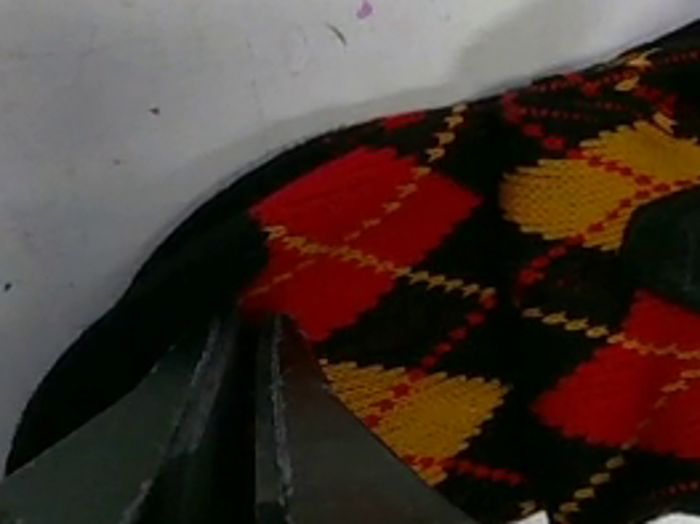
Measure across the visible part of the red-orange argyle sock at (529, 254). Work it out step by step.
Real size ≈ 7.0 cm
Endpoints: (463, 105), (646, 516)
Size in pixels = √((646 − 463)² + (516 − 105)²) = 450 px
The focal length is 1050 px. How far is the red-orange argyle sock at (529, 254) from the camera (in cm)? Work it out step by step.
Distance = focal length × real size ÷ size in pixels = 1050 × 7.0 ÷ 450 = 16.3 cm
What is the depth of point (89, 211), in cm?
14.4
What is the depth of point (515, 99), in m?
0.166
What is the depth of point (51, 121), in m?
0.140
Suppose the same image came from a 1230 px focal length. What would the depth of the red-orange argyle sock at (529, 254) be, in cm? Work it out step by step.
Distance = focal length × real size ÷ size in pixels = 1230 × 7.0 ÷ 450 = 19.1 cm
